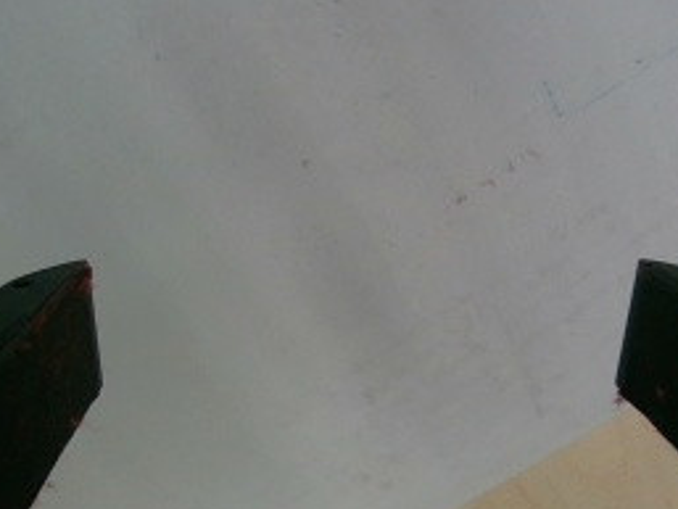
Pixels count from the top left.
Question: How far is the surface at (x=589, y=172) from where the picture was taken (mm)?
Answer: Seen from the camera, the surface at (x=589, y=172) lies at a depth of 270 mm.

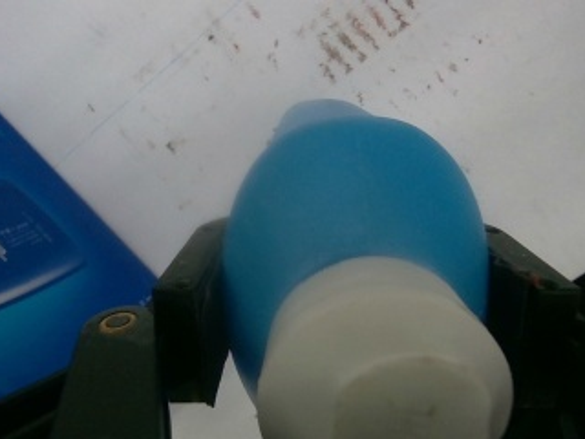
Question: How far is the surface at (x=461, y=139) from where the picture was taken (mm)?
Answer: Seen from the camera, the surface at (x=461, y=139) lies at a depth of 263 mm.

